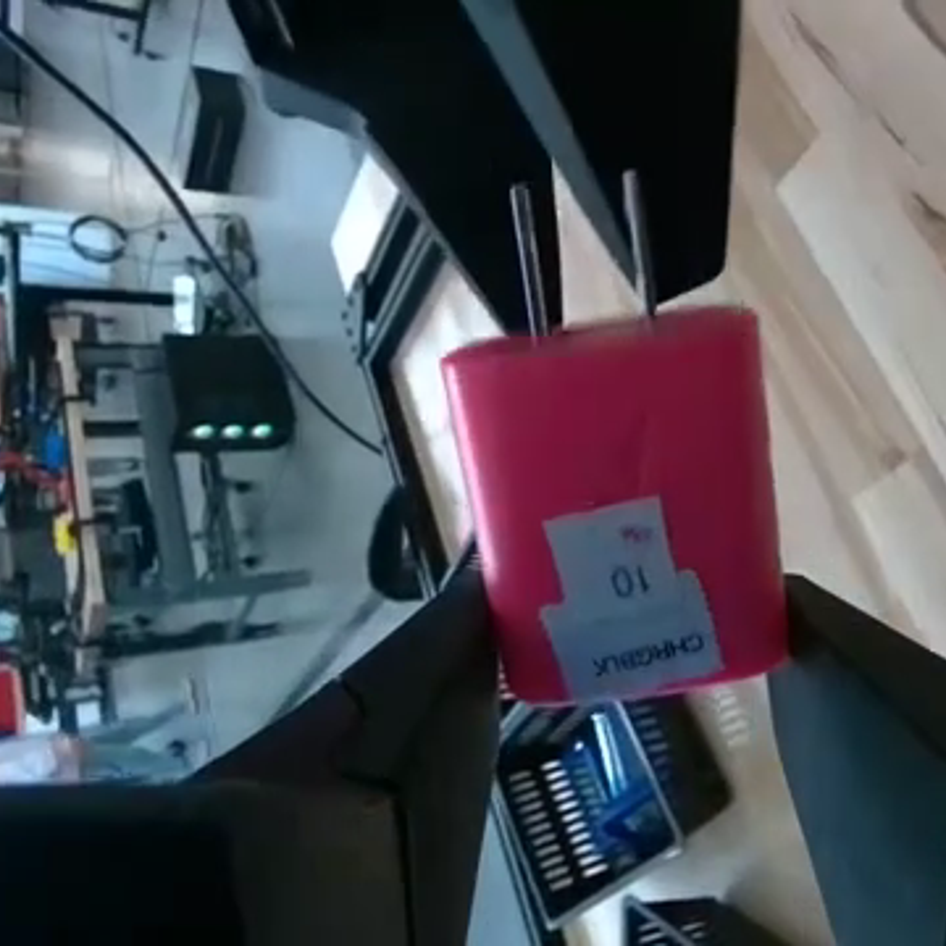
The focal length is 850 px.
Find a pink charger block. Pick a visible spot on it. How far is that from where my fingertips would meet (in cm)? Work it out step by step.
Where the fingertips would meet: pixel (637, 629), depth ≈ 11.0 cm
Pink charger block: pixel (608, 411), depth ≈ 8.0 cm
Forward = object depth − fingertip depth = 8.0 − 11.0 = -3.0 cm
Right of the fingertips ≈ -0.5 cm
Down from the fingertips ≈ -2.6 cm
Straight-line distance = √(forward² + right² + down²) = √((-3.0)² + (-0.5)² + (-2.6)²) = 4.0 cm
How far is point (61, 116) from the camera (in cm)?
432.8
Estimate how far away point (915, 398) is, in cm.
34.6
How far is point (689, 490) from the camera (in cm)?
8.1
